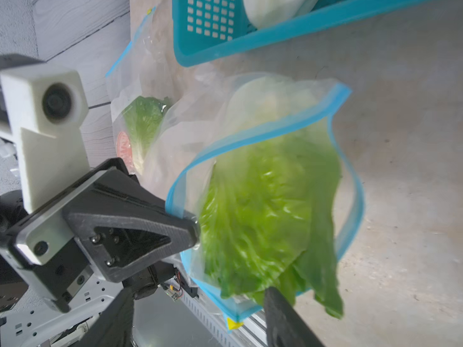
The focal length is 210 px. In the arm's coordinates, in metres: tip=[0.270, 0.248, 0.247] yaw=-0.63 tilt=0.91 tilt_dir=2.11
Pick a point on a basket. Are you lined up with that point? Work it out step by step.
Basket: at (214, 33)
Going straight down, the gripper lands at: (355, 199)
Offset right in the picture: about -0.184 m
Offset up in the picture: about 0.206 m
Picture right, in the arm's axes = (cos(yaw), sin(yaw)) = (cos(-0.63), sin(-0.63)) = (0.808, -0.589)
Picture up, in the arm's axes = (-sin(yaw), cos(yaw)) = (0.589, 0.808)
Move = offset right * picture right + offset up * picture up = -0.184 * (0.808, -0.589) + 0.206 * (0.589, 0.808) = (-0.027, 0.275) m
Goal = tip + move = (0.270, 0.248) + (-0.027, 0.275) = (0.243, 0.523) m
Length of the move = sqrt((-0.027)^2 + 0.275^2) = 0.276 m
Lined up (within 0.02 m)? 0.276 >= 0.02, so no
